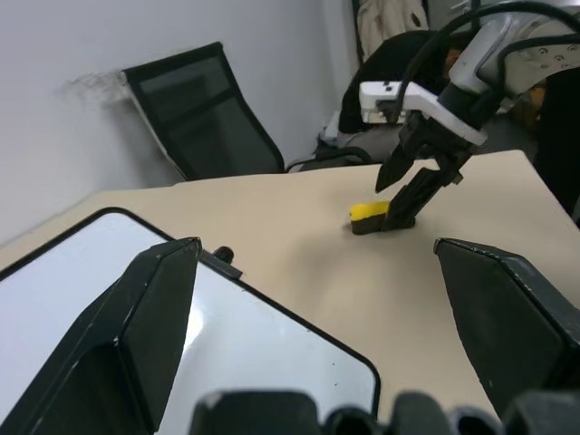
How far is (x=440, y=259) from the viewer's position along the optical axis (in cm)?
10.2

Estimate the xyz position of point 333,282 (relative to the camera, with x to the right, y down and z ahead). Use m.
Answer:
(0.043, 0.063, 0.361)

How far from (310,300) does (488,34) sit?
27.3 centimetres

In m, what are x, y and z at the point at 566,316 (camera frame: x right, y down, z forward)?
(0.048, 0.017, 0.061)

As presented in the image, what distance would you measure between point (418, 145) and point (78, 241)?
28.7 cm

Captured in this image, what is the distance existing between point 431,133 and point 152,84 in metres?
0.780

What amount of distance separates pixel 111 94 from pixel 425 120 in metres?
0.864

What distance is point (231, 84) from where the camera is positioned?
110.9cm

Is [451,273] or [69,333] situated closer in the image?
[69,333]

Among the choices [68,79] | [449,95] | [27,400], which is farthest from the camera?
[68,79]

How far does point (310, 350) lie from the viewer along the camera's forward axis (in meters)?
0.209

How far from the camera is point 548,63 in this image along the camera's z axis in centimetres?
26.2

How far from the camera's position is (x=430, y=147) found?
33.3cm

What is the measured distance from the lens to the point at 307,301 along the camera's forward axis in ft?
1.133

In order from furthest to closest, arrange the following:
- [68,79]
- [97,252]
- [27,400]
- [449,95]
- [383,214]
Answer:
[68,79], [383,214], [449,95], [97,252], [27,400]

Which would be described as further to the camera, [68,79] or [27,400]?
[68,79]

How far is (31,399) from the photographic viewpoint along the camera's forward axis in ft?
0.173

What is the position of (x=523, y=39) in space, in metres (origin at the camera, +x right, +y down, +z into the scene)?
(0.174, -0.135, 0.262)

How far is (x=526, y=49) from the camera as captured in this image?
0.262 m

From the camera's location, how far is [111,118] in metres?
0.918

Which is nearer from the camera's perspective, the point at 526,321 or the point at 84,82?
the point at 526,321

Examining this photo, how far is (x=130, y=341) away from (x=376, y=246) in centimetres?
35.6
